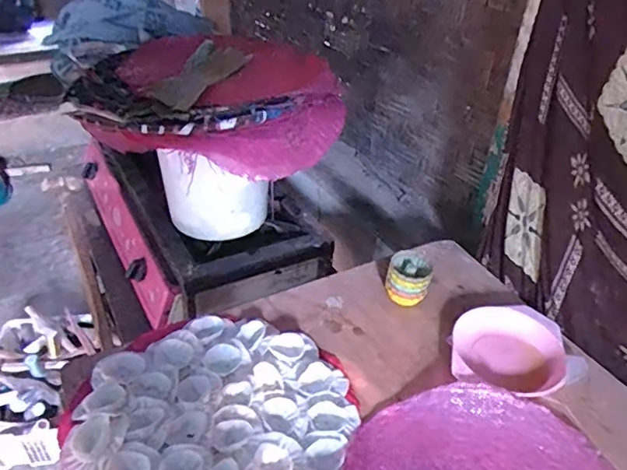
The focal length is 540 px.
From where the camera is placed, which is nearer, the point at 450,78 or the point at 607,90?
the point at 607,90

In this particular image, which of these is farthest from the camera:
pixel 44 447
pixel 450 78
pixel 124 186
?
pixel 44 447

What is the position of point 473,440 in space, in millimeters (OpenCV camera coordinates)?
(188, 240, 629)

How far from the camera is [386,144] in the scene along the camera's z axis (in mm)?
1335

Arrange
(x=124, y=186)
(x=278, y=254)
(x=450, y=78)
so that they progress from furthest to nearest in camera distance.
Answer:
(x=124, y=186) > (x=450, y=78) > (x=278, y=254)

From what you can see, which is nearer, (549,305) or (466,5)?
(549,305)

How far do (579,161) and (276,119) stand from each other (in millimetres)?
429

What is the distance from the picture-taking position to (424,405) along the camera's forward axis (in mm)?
655

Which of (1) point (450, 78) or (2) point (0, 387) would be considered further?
(2) point (0, 387)

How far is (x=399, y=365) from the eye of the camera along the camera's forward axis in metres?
0.721

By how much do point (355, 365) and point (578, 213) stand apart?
1.216 ft

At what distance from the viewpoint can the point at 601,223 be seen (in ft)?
2.349

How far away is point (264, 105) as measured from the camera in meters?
0.806

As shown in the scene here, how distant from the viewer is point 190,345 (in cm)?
68.8

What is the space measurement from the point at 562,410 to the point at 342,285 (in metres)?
0.341

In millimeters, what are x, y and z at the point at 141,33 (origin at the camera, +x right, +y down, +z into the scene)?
(-376, -441, 1174)

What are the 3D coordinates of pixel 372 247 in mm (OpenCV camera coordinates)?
(143, 31, 1309)

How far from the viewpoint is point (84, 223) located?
52.13 inches

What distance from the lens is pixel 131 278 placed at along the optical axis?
1.079 meters

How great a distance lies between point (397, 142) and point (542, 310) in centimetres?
60.7

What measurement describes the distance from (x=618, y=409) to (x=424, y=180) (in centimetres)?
68.3

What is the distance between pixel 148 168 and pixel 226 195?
1.073ft

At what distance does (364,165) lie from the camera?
4.584 ft
